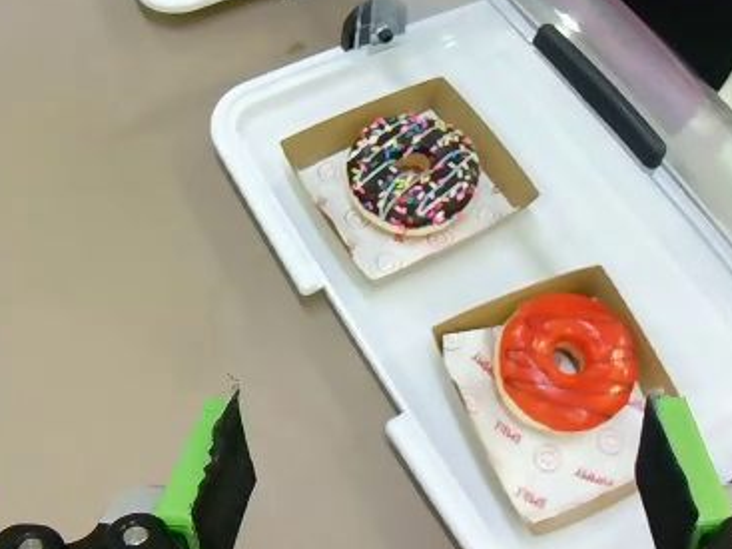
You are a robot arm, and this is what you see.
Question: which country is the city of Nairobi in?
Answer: Kenya

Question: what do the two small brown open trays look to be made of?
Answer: Thin cardboard or paperboard

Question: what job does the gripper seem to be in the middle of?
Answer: It seems to be handling donuts in small open boxes on a white tray.

Question: Would you say the red donut at (567,358) sits under 30 centimeters away from the camera?
Answer: No.

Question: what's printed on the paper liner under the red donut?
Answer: It has red printed words and round face-like logos on a white background.

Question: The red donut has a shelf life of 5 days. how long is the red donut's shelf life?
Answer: The red donut's shelf life is 5 days.

